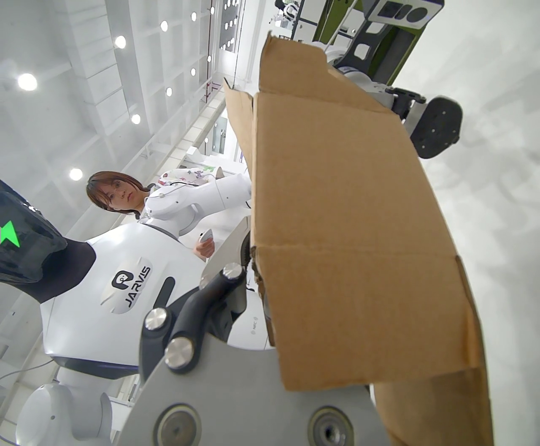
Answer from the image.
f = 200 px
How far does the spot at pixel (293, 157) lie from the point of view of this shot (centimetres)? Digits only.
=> 7
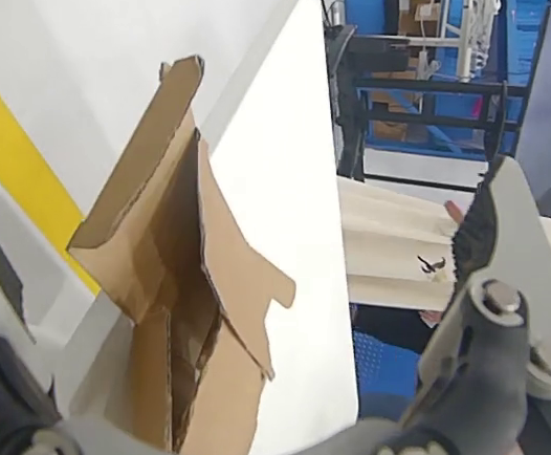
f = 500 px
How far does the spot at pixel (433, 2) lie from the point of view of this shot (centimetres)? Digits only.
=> 312
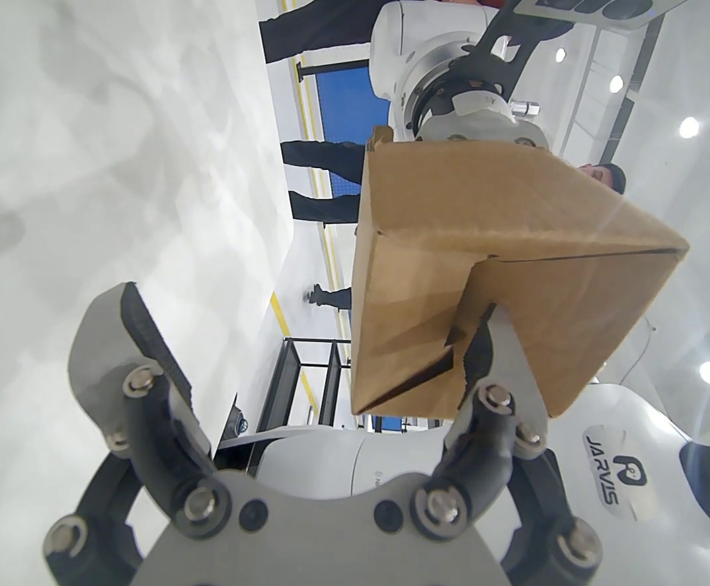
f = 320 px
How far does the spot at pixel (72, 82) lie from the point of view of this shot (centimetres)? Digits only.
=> 17
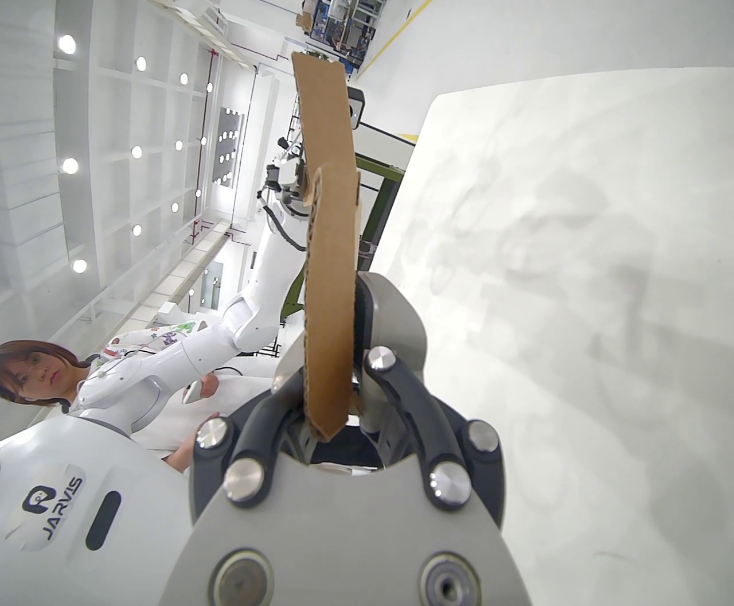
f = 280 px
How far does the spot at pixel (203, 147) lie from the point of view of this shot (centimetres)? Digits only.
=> 620
